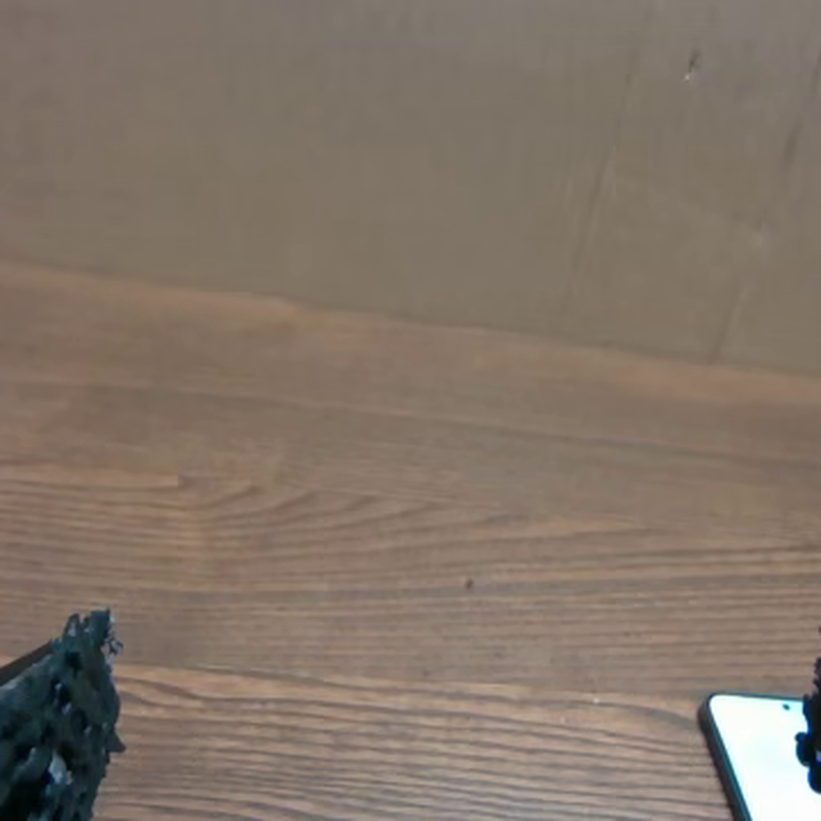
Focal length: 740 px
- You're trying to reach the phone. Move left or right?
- Right
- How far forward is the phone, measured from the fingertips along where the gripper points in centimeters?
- Roughly 15.0 centimetres
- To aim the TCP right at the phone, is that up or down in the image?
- Down
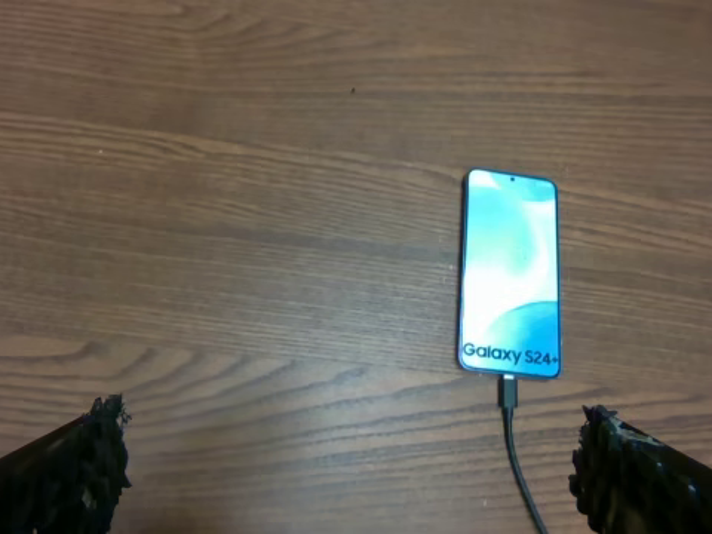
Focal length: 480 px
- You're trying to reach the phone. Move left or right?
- Right
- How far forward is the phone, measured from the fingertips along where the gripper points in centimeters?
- Roughly 23.4 centimetres
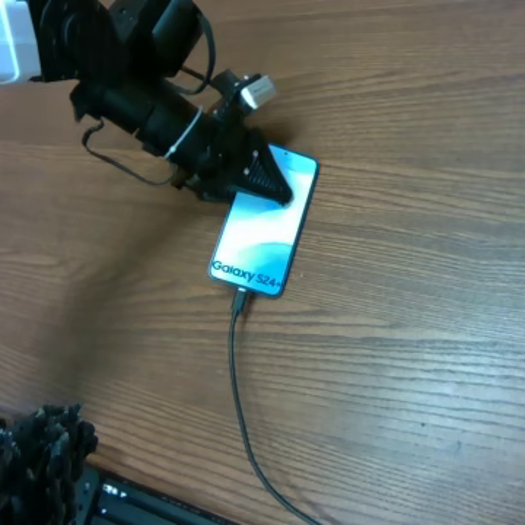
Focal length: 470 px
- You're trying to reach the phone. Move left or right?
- Left
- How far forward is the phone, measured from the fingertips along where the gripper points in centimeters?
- Roughly 38.4 centimetres
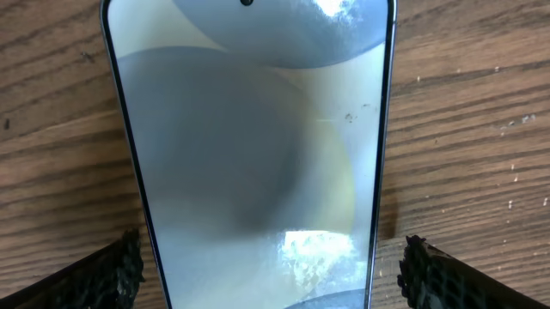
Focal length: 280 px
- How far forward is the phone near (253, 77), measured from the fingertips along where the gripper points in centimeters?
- Roughly 0.7 centimetres
